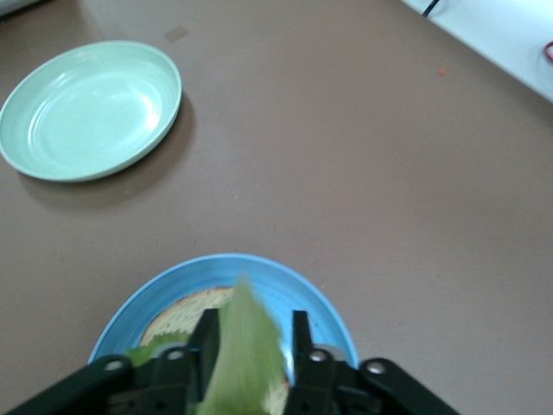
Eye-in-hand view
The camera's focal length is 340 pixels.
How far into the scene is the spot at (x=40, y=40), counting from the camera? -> Close to 46.0 cm.
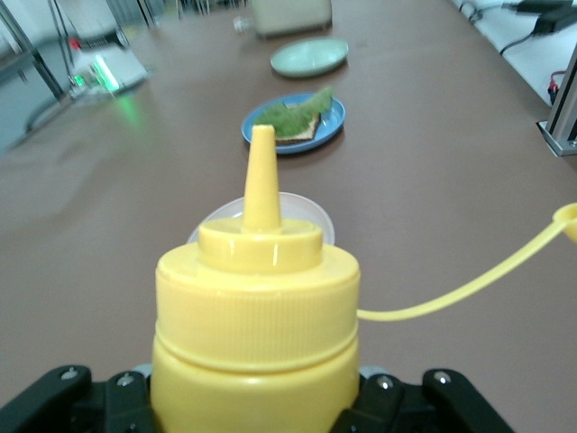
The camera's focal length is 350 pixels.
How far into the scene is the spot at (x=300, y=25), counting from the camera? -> Close to 108.8 cm.
